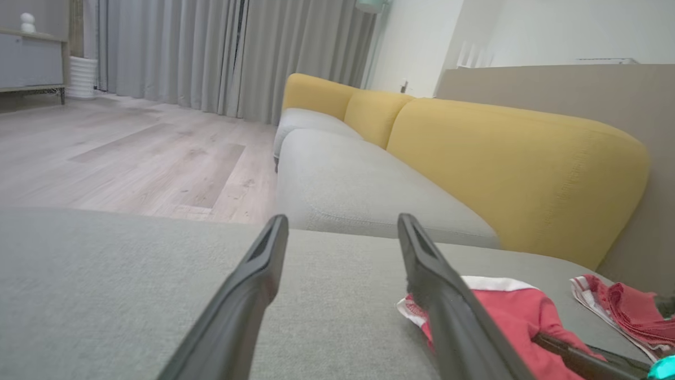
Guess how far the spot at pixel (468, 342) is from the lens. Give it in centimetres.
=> The spot at pixel (468, 342) sits about 5.9 cm away.
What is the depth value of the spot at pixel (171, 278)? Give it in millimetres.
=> Roughly 252 mm from the viewpoint.
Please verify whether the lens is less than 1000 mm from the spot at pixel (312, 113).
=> no
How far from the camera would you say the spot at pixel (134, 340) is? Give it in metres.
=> It's 0.187 m away.
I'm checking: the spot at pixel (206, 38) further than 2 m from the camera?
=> yes
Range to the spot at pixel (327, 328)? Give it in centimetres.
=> 23.5 cm or so.
